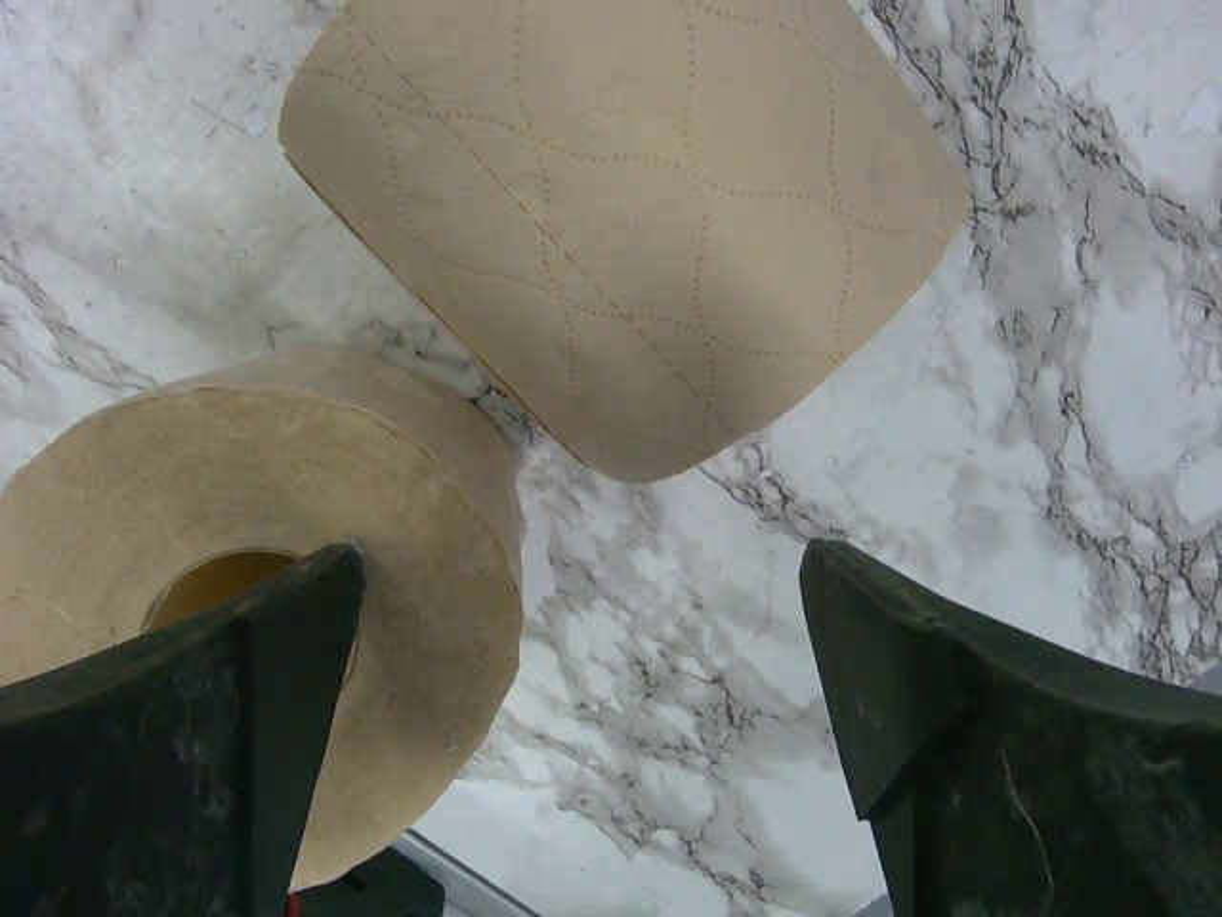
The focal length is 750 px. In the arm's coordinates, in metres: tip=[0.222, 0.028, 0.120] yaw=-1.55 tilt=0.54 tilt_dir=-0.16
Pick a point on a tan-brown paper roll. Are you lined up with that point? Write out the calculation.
Tan-brown paper roll: pixel (277, 457)
Where the gripper would land: (553, 403)
Offset right in the image ≈ -0.056 m
Offset up in the image ≈ 0.022 m (measured in the arm's xy plane; from this camera angle, the point appears below the landing spot)
Image right, in the arm's axes = (cos(yaw), sin(yaw)) = (cos(-1.55), sin(-1.55)) = (0.021, -1.000)
Image up, in the arm's axes = (-sin(yaw), cos(yaw)) = (1.000, 0.021)
Move = offset right * image right + offset up * image up = -0.056 * (0.021, -1.000) + 0.022 * (1.000, 0.021) = (0.021, 0.056) m
Goal = tip + move = (0.222, 0.028) + (0.021, 0.056) = (0.243, 0.084) m
Distance to move = sqrt(0.021^2 + 0.056^2) = 0.060 m
Lined up (within 0.02 m)? 0.060 >= 0.02, so no
